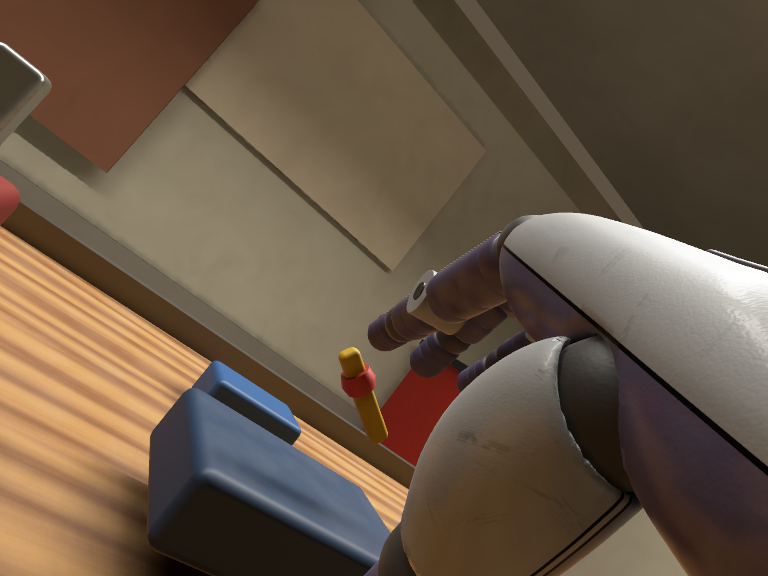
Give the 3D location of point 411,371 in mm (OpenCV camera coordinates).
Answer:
(213, 646, 3990)

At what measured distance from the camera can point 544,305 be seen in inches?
3.90

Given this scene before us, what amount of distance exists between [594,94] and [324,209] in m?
1.88

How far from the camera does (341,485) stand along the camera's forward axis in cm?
40.5

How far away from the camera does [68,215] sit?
3.02 m

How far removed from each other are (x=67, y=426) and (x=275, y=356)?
133.25 inches

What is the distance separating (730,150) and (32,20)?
3817mm

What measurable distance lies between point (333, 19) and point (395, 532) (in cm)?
376.4

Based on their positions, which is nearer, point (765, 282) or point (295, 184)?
point (765, 282)

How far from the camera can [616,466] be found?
7.4 cm

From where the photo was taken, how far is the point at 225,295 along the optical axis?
11.485ft

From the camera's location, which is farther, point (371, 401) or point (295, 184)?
point (295, 184)

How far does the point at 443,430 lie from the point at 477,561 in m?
0.02

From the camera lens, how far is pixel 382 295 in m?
3.97

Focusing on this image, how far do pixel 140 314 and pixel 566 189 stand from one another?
428.4 cm

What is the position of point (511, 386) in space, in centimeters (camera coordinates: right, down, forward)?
(2.1, 1.6, 8.3)

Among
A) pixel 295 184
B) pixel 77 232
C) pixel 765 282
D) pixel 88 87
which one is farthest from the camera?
pixel 295 184

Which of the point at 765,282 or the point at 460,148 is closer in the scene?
the point at 765,282

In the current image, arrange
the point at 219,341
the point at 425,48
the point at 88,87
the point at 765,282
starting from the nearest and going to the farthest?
the point at 765,282 → the point at 219,341 → the point at 88,87 → the point at 425,48

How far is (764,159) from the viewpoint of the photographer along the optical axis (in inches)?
108.33

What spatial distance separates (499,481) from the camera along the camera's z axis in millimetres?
80

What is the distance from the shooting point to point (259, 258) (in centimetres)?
354.5

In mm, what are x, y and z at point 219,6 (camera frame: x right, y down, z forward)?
(-968, -1656, 3031)
